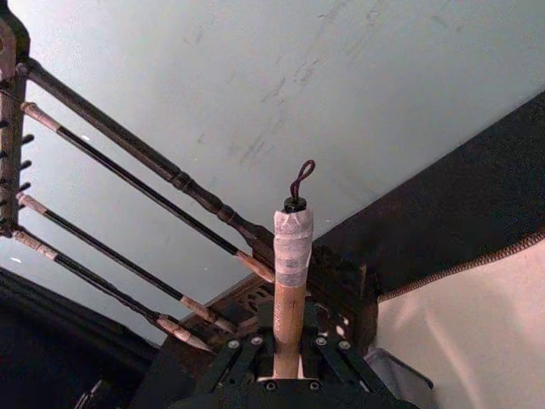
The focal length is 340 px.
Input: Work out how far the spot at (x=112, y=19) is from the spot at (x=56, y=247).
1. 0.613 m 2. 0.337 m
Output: 1. 0.613 m
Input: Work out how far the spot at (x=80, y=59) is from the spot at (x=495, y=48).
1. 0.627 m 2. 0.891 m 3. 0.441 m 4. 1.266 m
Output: 3. 0.441 m
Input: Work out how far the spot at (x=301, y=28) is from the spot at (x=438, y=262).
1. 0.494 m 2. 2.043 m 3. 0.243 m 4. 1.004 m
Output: 3. 0.243 m
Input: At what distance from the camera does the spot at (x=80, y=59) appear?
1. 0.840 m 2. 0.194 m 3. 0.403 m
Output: 3. 0.403 m
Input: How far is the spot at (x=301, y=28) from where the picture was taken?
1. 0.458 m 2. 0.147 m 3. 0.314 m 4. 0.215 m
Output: 3. 0.314 m
